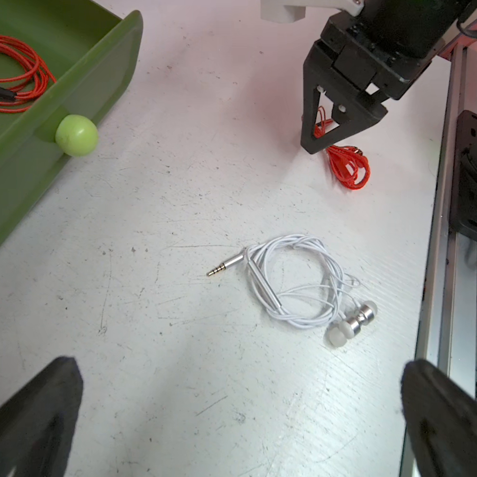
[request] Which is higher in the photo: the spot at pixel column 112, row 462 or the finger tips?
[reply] the finger tips
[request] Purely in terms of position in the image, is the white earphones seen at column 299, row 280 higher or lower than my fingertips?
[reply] higher
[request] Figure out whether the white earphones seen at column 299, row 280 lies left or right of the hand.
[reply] right
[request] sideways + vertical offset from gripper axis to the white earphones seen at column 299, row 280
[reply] right: 40 millimeters, down: 83 millimeters
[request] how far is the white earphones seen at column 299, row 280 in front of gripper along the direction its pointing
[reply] about 136 millimeters
